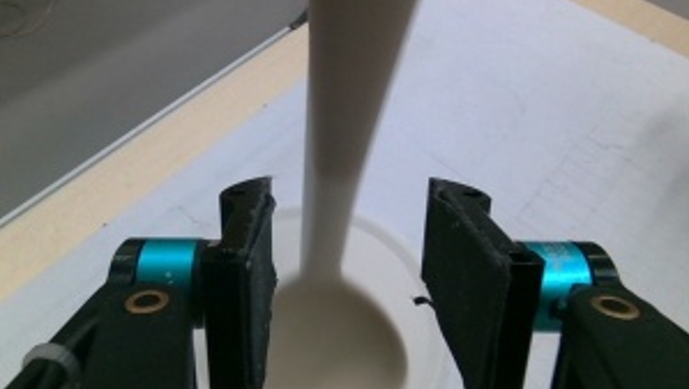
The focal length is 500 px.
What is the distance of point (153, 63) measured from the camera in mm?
1430

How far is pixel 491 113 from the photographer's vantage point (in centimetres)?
53.9

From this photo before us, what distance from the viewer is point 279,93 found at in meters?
0.533

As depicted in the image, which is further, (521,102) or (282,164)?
(521,102)

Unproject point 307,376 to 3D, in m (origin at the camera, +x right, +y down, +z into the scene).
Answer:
(-0.028, 0.134, 0.366)

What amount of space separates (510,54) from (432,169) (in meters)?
0.200

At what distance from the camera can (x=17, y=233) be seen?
0.427 meters

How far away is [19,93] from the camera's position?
52.49 inches

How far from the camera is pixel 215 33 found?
1518 mm

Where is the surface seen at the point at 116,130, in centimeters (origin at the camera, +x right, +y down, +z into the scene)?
(-61.4, -17.3, 129.5)

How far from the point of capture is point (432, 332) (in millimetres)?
393

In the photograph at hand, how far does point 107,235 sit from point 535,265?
419 mm

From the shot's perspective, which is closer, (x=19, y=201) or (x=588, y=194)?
(x=588, y=194)

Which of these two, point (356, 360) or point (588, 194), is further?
point (588, 194)

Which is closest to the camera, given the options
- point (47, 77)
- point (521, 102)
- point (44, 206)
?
point (44, 206)

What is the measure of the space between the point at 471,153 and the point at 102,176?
36.3 cm

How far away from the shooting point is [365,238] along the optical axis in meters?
0.432

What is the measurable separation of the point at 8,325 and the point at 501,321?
420 millimetres

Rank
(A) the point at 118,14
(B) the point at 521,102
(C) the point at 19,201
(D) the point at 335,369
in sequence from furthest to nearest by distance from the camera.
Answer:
(A) the point at 118,14
(C) the point at 19,201
(B) the point at 521,102
(D) the point at 335,369

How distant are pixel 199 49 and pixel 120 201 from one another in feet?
3.744

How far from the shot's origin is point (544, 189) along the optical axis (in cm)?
49.2

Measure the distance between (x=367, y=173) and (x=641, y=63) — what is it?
365 mm

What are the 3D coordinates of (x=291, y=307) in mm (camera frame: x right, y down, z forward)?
(-42, 89, 390)
